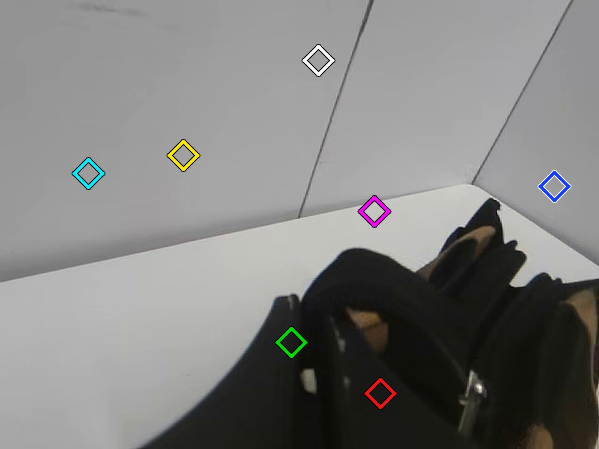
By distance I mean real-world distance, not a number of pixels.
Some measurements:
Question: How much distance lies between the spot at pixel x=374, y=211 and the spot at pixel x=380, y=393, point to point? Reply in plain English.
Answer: Looks like 60.4 centimeters.

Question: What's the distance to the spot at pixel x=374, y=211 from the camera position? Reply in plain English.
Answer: I'd say 67.1 centimeters.

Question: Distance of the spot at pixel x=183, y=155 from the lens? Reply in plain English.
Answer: Roughly 46.8 centimeters from the viewpoint.

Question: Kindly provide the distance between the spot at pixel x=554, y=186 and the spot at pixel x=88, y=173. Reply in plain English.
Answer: roughly 72.9 centimeters

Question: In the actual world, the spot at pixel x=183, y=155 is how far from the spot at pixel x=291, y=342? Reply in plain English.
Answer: approx 40.3 centimeters

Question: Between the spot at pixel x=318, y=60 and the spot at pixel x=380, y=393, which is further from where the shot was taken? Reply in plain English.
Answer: That would be the spot at pixel x=318, y=60.

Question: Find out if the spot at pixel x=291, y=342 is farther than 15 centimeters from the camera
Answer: no

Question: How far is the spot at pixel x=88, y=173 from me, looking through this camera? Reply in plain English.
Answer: Somewhere near 42.1 centimeters.

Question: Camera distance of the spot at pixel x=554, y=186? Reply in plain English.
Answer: I'd say 79.3 centimeters.

